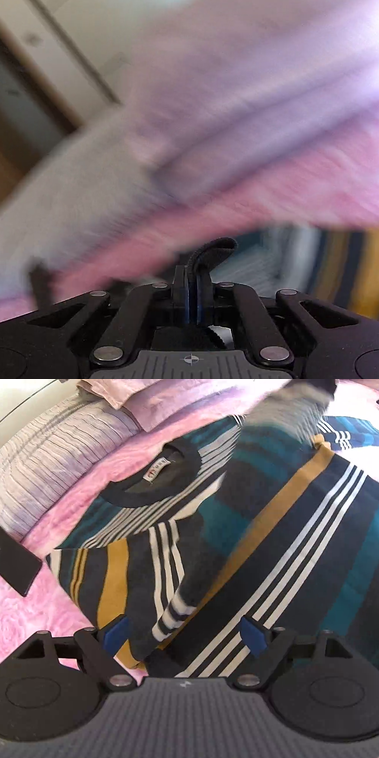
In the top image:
### Compare the depth of the spot at (352, 80) and the spot at (91, 68); which is closer to the camera?
the spot at (352, 80)

### how far away is the spot at (325, 213) from the camera in this shot
30.2 cm

### Is it the case that the spot at (279, 15) is closer to the camera than the spot at (108, 138)?
yes

### Which one's further back, the spot at (15, 259) or the spot at (11, 38)?
the spot at (11, 38)

### Please determine how far apart the spot at (15, 259) and the spot at (108, 138) are.
37.9 cm

### If you measured straight from the spot at (11, 38) to the spot at (325, 213) with a ruler, what would you get?
212.1 cm

